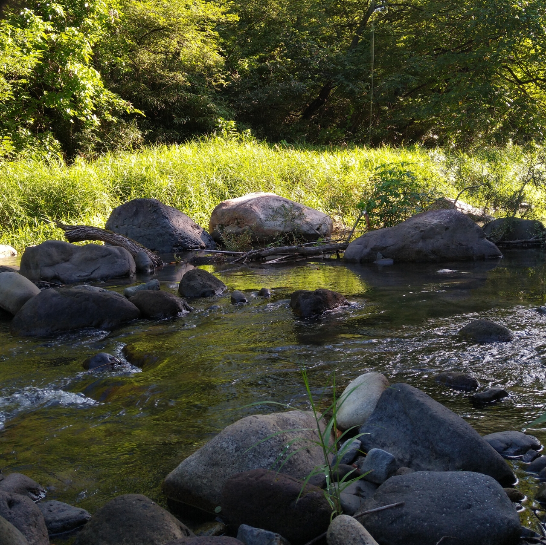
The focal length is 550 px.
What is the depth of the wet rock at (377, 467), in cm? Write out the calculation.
Edges: (386, 451), (372, 482)
True size ≈ 13.7 cm
Apparent size = √((386 - 372)² + (482 - 451)²) = 34 px
Depth = focal length × true size / apparent size = 550 × 13.7 / 34 = 221.6 cm
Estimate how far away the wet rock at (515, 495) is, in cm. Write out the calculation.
Edges: (505, 487), (519, 502)
True size ≈ 7.7 cm
Apparent size = √((519 - 505)² + (502 - 487)²) = 21 px
Depth = focal length × true size / apparent size = 550 × 7.7 / 21 = 201.7 cm
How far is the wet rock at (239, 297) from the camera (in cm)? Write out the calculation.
Edges: (230, 299), (247, 299)
True size ≈ 18.3 cm
Apparent size = 247 - 230 = 17 px
Depth = focal length × true size / apparent size = 550 × 18.3 / 17 = 592.1 cm
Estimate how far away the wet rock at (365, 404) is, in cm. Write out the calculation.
Edges: (376, 372), (340, 429)
True size ≈ 34.8 cm
Apparent size = √((376 - 340)² + (429 - 372)²) = 67 px
Depth = focal length × true size / apparent size = 550 × 34.8 / 67 = 285.7 cm
